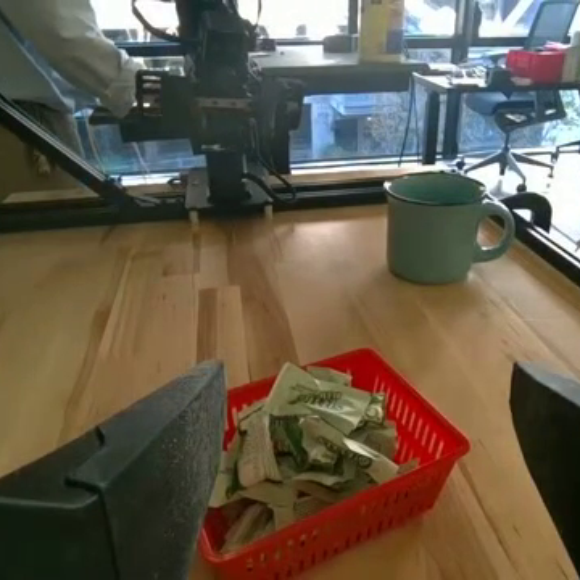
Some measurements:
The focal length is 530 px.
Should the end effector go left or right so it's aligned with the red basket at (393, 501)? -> right
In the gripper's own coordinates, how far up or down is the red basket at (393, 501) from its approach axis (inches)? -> down 6.0
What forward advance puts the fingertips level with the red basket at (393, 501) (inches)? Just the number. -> 5.2
